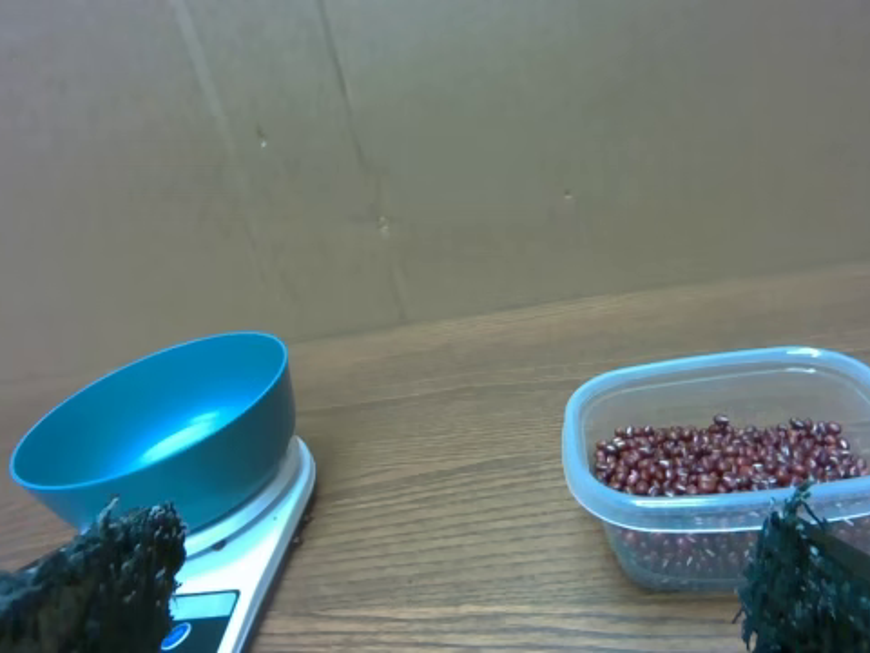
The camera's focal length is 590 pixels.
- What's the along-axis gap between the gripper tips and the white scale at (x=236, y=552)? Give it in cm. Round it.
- Roughly 19 centimetres.
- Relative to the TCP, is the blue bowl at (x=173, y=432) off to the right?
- no
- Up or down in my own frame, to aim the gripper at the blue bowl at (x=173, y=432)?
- It's down.
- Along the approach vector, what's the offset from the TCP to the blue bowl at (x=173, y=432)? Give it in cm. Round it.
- Something like 29 centimetres.
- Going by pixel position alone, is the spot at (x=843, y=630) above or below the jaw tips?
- The spot at (x=843, y=630) appears below the jaw tips in the frame.
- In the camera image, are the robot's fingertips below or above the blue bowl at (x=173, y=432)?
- The robot's fingertips appear below the blue bowl at (x=173, y=432) in the camera image.
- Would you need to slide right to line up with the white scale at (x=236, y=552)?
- no
